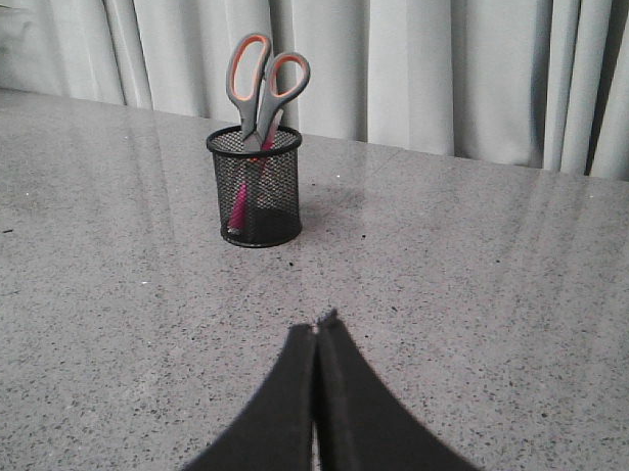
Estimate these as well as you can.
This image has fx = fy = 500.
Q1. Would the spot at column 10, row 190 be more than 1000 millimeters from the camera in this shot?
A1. nope

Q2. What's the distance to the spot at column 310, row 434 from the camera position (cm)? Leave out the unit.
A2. 7.2

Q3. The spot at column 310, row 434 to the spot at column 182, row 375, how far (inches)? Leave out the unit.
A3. 11.1

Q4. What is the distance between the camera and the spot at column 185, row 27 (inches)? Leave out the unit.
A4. 32.2

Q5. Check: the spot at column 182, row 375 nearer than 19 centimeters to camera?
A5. nope

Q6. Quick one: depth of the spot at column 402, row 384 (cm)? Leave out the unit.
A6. 32.0

